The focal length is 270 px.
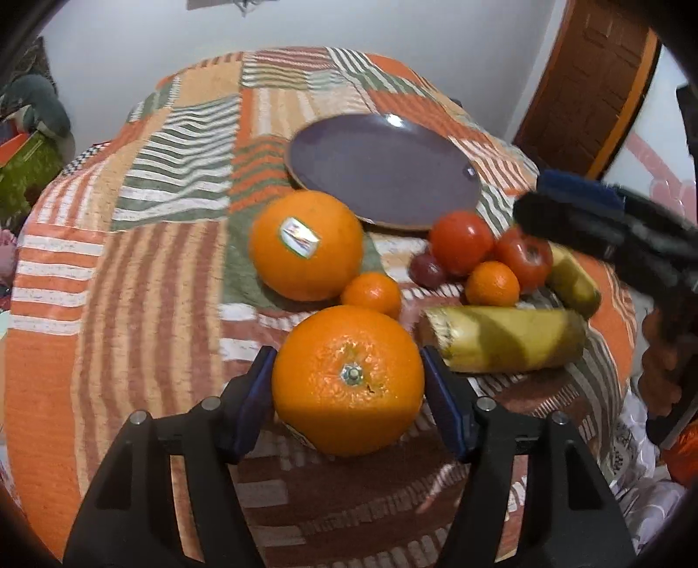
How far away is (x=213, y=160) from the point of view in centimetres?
24.3

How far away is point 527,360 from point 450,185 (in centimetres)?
18.5

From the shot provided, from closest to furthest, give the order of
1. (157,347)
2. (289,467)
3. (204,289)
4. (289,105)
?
(289,467)
(157,347)
(204,289)
(289,105)

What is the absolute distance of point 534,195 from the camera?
7.4 centimetres

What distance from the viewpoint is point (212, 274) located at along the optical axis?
152 mm

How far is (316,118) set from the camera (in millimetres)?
326

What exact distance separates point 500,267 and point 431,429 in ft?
0.354

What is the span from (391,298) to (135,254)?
0.620 feet

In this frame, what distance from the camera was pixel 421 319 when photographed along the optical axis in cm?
14.3

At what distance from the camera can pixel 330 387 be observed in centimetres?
8.5

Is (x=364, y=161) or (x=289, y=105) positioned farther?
(x=289, y=105)

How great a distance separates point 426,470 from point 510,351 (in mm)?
75

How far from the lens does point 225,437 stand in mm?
62

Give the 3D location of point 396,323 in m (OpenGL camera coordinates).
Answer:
(0.019, -0.017, -0.107)

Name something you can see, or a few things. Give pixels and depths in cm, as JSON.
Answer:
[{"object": "banana", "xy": [502, 345], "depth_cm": 12.2}, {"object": "plate", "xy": [384, 175], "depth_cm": 24.4}]

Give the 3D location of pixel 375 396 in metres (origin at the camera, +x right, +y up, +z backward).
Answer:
(0.008, -0.039, -0.084)

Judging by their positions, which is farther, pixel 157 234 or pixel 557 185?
pixel 157 234

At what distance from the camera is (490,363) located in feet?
0.405
